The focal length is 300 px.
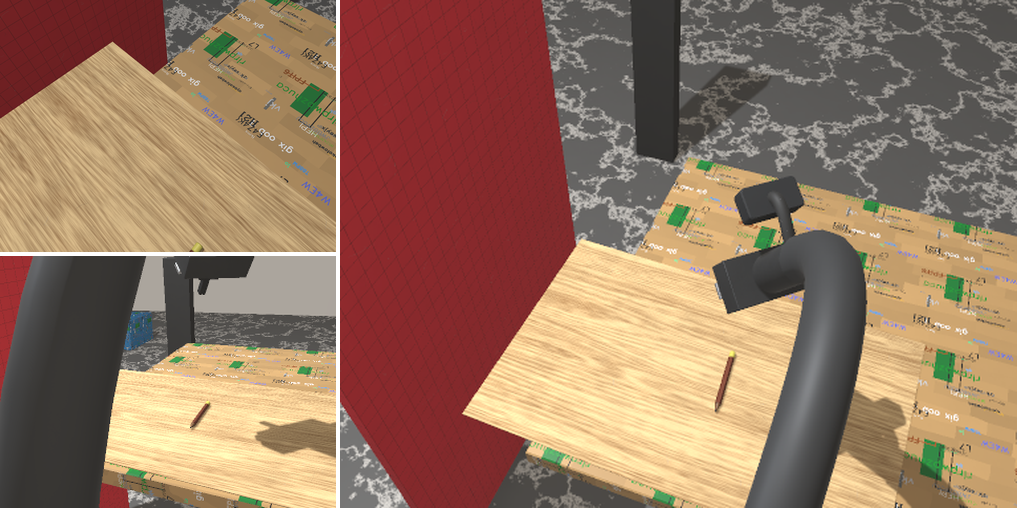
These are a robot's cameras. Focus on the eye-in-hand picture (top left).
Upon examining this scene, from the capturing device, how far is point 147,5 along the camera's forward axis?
79.6 cm

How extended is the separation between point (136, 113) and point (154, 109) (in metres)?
0.027

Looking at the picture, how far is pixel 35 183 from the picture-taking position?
1.269ft

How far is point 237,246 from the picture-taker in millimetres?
337

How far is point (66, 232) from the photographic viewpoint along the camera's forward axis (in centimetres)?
35.4

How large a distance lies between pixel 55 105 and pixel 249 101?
0.284 metres

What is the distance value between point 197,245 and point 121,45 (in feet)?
2.036

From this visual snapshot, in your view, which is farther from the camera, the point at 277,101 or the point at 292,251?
the point at 277,101

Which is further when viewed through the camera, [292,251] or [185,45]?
[185,45]

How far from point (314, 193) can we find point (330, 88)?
16.7cm

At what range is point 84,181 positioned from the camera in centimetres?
38.4

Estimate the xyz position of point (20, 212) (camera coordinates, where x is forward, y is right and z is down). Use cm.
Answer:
(36.9, -18.2, 10.6)

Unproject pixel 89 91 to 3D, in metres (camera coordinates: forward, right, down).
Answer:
(0.455, -0.119, -0.053)

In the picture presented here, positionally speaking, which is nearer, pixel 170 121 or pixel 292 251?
pixel 292 251

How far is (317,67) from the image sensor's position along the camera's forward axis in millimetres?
456

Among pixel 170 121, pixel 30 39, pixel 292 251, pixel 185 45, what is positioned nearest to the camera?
pixel 292 251

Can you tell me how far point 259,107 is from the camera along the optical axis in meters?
0.426

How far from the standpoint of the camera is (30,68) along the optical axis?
647mm

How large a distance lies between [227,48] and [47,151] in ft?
1.035

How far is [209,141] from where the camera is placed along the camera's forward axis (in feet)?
1.323

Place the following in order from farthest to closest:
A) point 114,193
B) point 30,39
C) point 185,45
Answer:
point 185,45, point 30,39, point 114,193

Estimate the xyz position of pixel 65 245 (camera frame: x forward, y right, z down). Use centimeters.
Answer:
(34.7, -11.8, 13.8)

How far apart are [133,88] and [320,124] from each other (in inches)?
10.63
